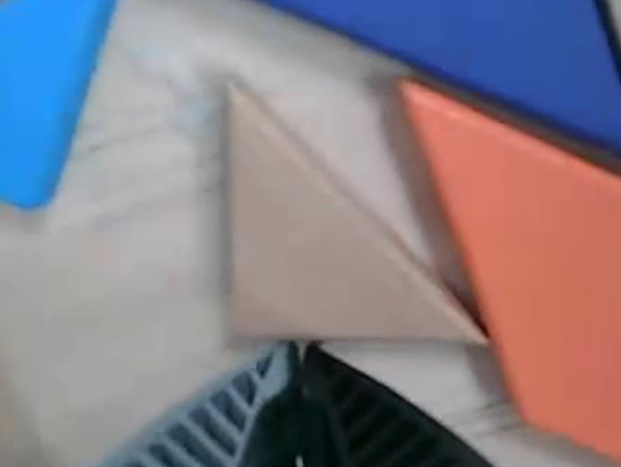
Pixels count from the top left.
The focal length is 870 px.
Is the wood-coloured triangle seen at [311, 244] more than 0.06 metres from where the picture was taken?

yes

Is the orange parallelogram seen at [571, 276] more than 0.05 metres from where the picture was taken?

yes

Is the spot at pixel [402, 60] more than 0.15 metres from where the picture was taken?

no

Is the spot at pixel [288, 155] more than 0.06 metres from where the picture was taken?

yes

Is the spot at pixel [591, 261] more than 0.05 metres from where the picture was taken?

yes

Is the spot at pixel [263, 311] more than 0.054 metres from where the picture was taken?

yes

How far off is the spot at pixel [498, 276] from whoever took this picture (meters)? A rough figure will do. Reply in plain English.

Looking through the camera, the spot at pixel [498, 276] is about 0.11 metres away.

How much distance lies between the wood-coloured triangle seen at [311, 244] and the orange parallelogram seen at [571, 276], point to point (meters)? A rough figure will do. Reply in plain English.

In the real scene, the wood-coloured triangle seen at [311, 244] and the orange parallelogram seen at [571, 276] are separated by 0.03 metres, point to point.

